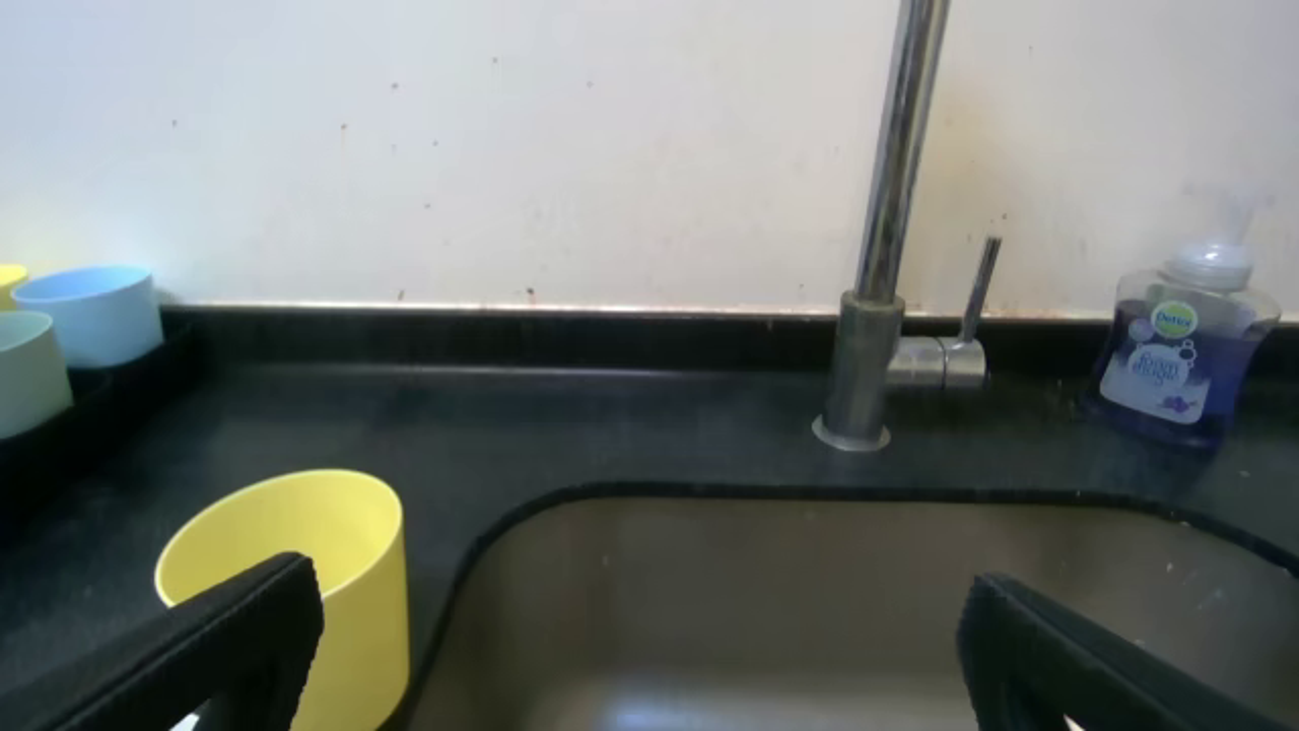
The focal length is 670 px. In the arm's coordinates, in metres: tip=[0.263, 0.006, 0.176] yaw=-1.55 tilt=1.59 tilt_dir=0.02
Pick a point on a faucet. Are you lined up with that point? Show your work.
Faucet: pixel (892, 224)
Spot straight below the gripper: below the picture
Gap right in the picture ~ 0.134 m
Gap up in the picture ~ 0.301 m
Picture right, in the arm's axes = (cos(yaw), sin(yaw)) = (cos(-1.55), sin(-1.55)) = (0.021, -1.000)
Picture up, in the arm's axes = (-sin(yaw), cos(yaw)) = (1.000, 0.021)
Move = gap right * picture right + gap up * picture up = 0.134 * (0.021, -1.000) + 0.301 * (1.000, 0.021) = (0.304, -0.128) m
New position = tip + move = (0.263, 0.006) + (0.304, -0.128) = (0.567, -0.122) m
Length of the move = sqrt(0.304**2 + (-0.128)**2) = 0.330 m
Lined up (within 0.02 m)? 0.330 >= 0.02, so no
